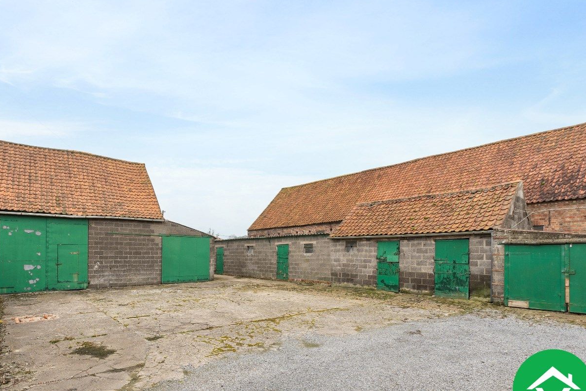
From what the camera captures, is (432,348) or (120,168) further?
(120,168)

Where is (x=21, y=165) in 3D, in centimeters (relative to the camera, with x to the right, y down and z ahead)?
(-1112, -125, 1479)

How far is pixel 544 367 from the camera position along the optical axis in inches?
167

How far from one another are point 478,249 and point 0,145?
59.6 feet

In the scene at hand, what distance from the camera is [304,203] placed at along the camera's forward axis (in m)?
26.5

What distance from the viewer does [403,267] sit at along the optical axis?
13726 millimetres

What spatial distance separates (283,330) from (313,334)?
617 millimetres

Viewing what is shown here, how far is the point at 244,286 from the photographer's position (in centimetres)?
1613

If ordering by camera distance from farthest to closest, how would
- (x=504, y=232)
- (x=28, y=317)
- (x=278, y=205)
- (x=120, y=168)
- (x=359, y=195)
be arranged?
1. (x=278, y=205)
2. (x=359, y=195)
3. (x=120, y=168)
4. (x=504, y=232)
5. (x=28, y=317)

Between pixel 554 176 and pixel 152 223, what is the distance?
1683cm

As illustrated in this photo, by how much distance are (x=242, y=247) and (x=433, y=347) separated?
1724 centimetres

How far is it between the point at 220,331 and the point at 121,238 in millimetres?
10029

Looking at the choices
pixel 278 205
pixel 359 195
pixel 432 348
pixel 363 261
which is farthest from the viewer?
pixel 278 205

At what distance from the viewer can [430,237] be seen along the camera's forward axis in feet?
43.3

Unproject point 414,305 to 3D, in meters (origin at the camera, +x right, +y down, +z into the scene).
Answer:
(3.33, 3.10, 10.90)

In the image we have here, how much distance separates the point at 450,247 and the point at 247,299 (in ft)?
21.7

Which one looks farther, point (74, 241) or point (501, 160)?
point (501, 160)

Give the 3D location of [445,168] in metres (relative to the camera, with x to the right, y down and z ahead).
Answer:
(7.74, -1.31, 20.89)

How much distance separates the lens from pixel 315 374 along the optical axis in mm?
4680

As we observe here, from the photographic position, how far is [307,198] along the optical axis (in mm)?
26806

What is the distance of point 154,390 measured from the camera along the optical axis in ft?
13.1

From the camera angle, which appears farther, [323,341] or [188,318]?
[188,318]

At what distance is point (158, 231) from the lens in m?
16.4
